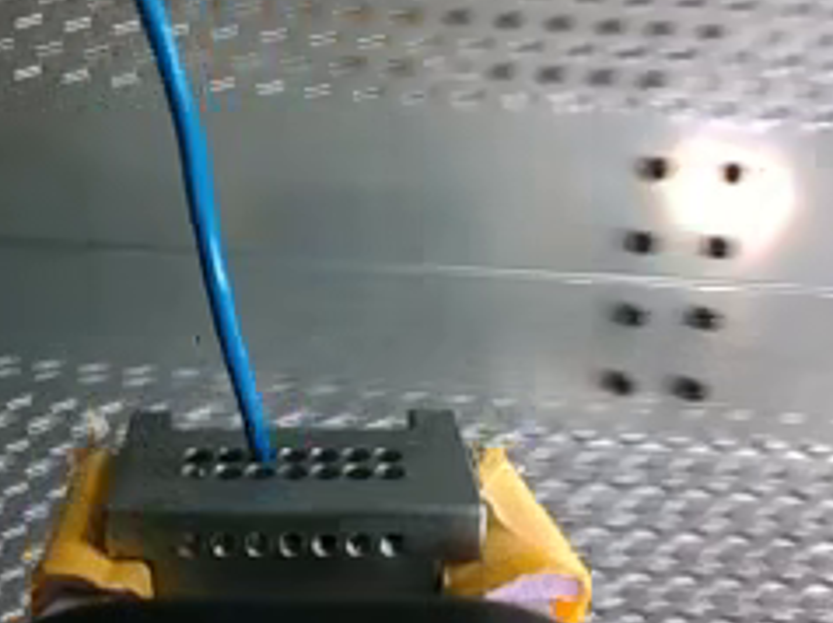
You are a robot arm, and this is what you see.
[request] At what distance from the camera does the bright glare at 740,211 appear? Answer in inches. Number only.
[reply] 17
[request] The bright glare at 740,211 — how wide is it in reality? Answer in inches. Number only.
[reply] 2
